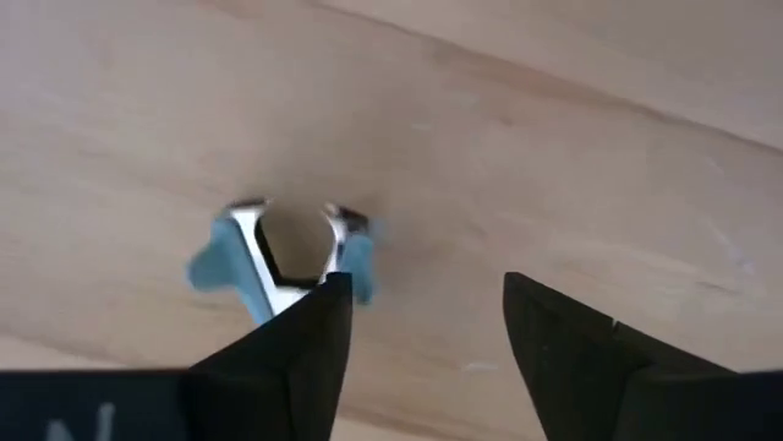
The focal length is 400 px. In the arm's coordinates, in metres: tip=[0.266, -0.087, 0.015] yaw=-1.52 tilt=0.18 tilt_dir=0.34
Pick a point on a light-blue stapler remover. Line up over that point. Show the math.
Light-blue stapler remover: pixel (253, 260)
Going straight down, the gripper lands at: (428, 263)
Error right in the picture ≈ -0.053 m
Error up in the picture ≈ 0.007 m
Picture right, in the arm's axes = (cos(yaw), sin(yaw)) = (cos(-1.52), sin(-1.52)) = (0.051, -0.999)
Picture up, in the arm's axes = (-sin(yaw), cos(yaw)) = (0.999, 0.051)
Move = error right * picture right + error up * picture up = -0.053 * (0.051, -0.999) + 0.007 * (0.999, 0.051) = (0.004, 0.053) m
New position = tip + move = (0.266, -0.087) + (0.004, 0.053) = (0.270, -0.034) m
Length of the move = sqrt(0.004^2 + 0.053^2) = 0.053 m
Already lined up (within 0.02 m)? 0.053 >= 0.02, so no
